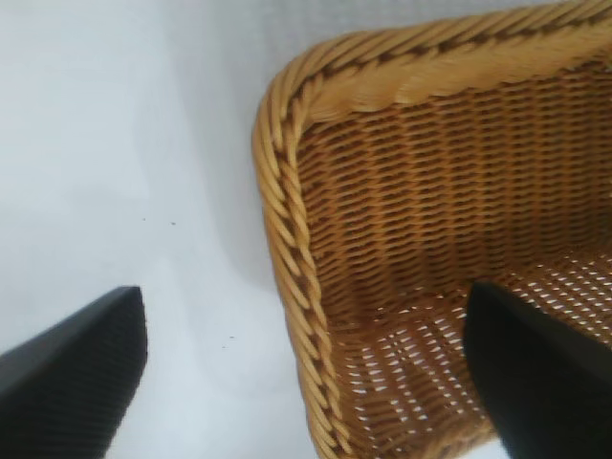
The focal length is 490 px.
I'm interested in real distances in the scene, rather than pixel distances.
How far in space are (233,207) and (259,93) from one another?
0.062 m

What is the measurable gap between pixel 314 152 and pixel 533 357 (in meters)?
0.172

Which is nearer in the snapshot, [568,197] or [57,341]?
[57,341]

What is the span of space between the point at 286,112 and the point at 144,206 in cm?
12.3

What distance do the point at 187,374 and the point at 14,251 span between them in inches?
4.37

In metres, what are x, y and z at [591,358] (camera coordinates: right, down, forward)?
(0.047, 0.024, 0.083)

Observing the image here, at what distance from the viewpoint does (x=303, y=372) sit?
18.6 cm

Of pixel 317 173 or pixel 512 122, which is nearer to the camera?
pixel 317 173

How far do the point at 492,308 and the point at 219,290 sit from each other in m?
0.189

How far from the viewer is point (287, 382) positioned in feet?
0.995

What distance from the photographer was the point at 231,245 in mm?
269

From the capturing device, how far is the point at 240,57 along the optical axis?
0.809 ft

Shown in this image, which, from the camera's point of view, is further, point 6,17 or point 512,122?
point 512,122

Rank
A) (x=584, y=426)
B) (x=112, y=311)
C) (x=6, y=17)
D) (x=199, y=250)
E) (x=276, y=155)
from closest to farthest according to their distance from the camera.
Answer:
(x=584, y=426) < (x=112, y=311) < (x=276, y=155) < (x=6, y=17) < (x=199, y=250)

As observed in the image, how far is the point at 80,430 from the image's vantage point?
0.300 feet

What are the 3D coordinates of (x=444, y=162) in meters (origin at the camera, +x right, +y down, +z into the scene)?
(0.075, -0.031, 0.279)

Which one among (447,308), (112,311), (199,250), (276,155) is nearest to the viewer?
(112,311)

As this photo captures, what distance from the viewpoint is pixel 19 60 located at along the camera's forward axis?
0.215m

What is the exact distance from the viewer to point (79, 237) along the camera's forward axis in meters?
0.241

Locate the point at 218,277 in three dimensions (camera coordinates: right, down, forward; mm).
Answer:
(-51, 34, 271)

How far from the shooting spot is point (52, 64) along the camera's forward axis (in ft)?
0.720

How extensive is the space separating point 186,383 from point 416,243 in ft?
0.507

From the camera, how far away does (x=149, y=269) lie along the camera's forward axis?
0.257 metres
